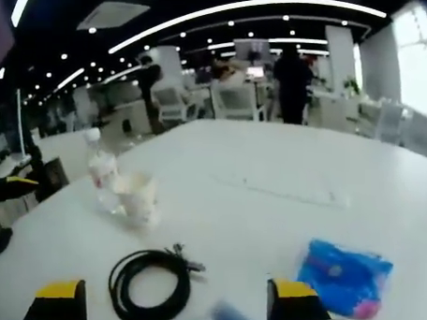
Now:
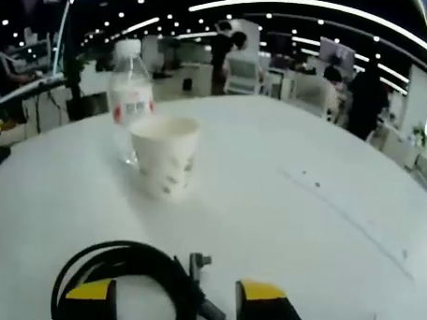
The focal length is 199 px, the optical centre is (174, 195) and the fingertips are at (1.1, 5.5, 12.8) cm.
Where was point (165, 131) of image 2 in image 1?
[134, 185]
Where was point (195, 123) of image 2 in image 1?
[150, 173]
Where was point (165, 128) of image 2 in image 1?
[133, 183]
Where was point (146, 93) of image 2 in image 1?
[112, 163]
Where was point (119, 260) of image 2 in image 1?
[135, 263]
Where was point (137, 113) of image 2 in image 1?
[111, 179]
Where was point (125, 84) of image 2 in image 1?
[99, 162]
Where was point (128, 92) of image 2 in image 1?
[102, 166]
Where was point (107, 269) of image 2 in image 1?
[129, 274]
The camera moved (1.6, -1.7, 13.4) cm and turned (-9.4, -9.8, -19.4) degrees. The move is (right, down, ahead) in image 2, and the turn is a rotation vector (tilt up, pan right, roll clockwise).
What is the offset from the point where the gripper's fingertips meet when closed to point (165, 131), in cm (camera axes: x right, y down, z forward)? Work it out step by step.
Same point in image 1: (134, 185)
Lens distortion: too large to triangulate
Depth ≈ 21.0 cm
Right of the camera ≈ -1.0 cm
Down from the camera ≈ -7.1 cm
Offset = (right, down, depth) - fingertips = (-1.0, -7.1, 21.0) - (1.1, 5.5, 12.8) = (-2.1, -12.6, 8.2) cm
Is that point where the fingertips would close? no
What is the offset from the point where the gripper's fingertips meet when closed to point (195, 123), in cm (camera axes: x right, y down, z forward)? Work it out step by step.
Same point in image 1: (150, 173)
Lens distortion: too large to triangulate
Depth ≈ 19.7 cm
Right of the camera ≈ 2.2 cm
Down from the camera ≈ -7.6 cm
Offset = (right, down, depth) - fingertips = (2.2, -7.6, 19.7) - (1.1, 5.5, 12.8) = (1.1, -13.1, 6.9) cm
Is that point where the fingertips would close? no
